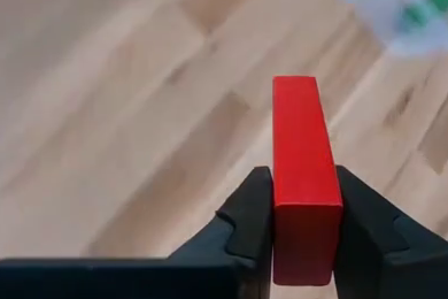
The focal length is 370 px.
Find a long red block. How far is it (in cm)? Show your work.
Pixel: (307, 198)
Edge pixels: (273, 181), (337, 181)
Apparent size = 337 − 273 = 64 px
Physical size ≈ 1.5 cm
Distance from the camera = focal length × physical size / apparent size = 370 × 1.5 / 64 = 8.7 cm
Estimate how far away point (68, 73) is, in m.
0.272
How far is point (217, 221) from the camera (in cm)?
7.2
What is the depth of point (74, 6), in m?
0.279
